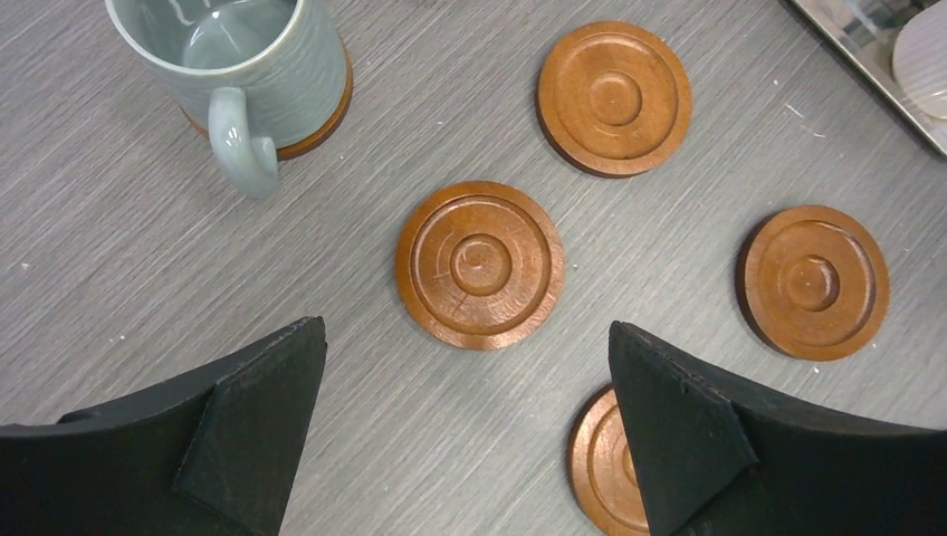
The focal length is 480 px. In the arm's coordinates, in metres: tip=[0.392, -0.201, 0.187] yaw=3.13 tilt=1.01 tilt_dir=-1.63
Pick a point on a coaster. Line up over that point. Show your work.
Coaster: at (478, 257)
Going straight down, the gripper lands at: (447, 333)
Gap right in the picture ~ 0.020 m
Gap up in the picture ~ 0.049 m
Picture right, in the arm's axes = (cos(yaw), sin(yaw)) = (cos(3.13), sin(3.13)) = (-1.000, 0.012)
Picture up, in the arm's axes = (-sin(yaw), cos(yaw)) = (-0.012, -1.000)
Move = gap right * picture right + gap up * picture up = 0.020 * (-1.000, 0.012) + 0.049 * (-0.012, -1.000) = (-0.021, -0.049) m
Target = tip + move = (0.392, -0.201) + (-0.021, -0.049) = (0.371, -0.250) m
Distance to move = sqrt((-0.021)**2 + (-0.049)**2) = 0.053 m
Lined up to begin with (within 0.02 m)? 0.053 >= 0.02, so no
